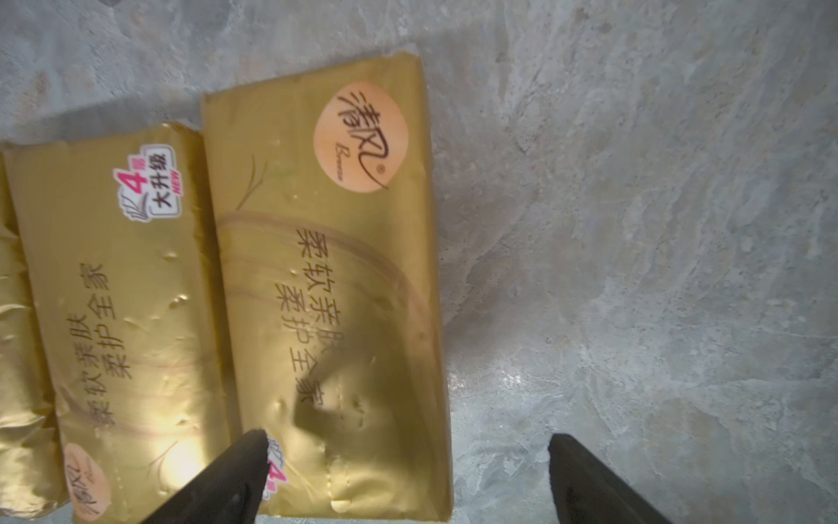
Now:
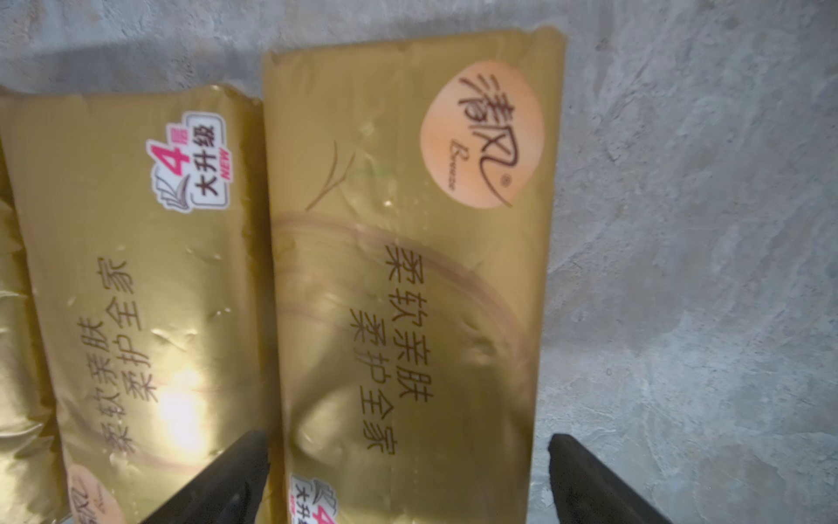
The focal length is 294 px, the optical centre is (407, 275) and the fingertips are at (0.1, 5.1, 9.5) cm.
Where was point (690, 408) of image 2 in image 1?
[627, 367]
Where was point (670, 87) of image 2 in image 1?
[562, 85]
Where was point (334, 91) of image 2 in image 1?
[250, 117]
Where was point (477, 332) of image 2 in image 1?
[375, 292]
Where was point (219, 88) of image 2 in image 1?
[168, 125]
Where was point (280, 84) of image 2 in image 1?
[212, 117]
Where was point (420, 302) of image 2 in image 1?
[328, 272]
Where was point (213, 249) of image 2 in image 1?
[169, 249]
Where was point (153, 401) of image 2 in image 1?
[127, 377]
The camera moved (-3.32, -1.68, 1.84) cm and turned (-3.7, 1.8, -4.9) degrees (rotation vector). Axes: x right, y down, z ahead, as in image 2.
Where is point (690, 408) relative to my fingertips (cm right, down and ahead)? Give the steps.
Same point in image 1: (627, 367)
Lens distortion: small
Without the rotation = (627, 367) rotated by (3.7, -1.8, 4.9) degrees = (601, 362)
Shift in x = 601 - 690 = -89 px
Pixels from centre = 601 - 407 = 194 px
Depth = (focal length * move right - pixels from centre * move ahead) / shift = (294 * (-3.32) - 194 * 1.84) / (-89) = (-976.08 - 356.96) / (-89) = -1333.04 / (-89) = 15.0 cm
Right of the camera ~ 14.6 cm
Down from the camera ~ 6.3 cm
From the fingertips = (right, down, depth) - fingertips = (14.6, 6.3, 15.0) - (0.1, 5.1, 9.5) = (14.5, 1.2, 5.5) cm
Is that point where the fingertips would close? no
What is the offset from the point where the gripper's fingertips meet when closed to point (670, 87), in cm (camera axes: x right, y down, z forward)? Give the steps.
Same point in image 1: (562, 85)
Lens distortion: small
Without the rotation = (562, 85) rotated by (3.7, -1.8, 4.9) degrees = (574, 75)
Shift in x = 574 - 670 = -96 px
Pixels from centre = 574 - 407 = 167 px
Depth = (focal length * move right - pixels from centre * move ahead) / shift = (294 * (-3.32) - 167 * 1.84) / (-96) = (-976.08 - 307.28) / (-96) = -1283.36 / (-96) = 13.4 cm
Right of the camera ~ 12.1 cm
Down from the camera ~ -8.1 cm
From the fingertips = (right, down, depth) - fingertips = (12.1, -8.1, 13.4) - (0.1, 5.1, 9.5) = (12.0, -13.2, 3.9) cm
Is that point where the fingertips would close? no
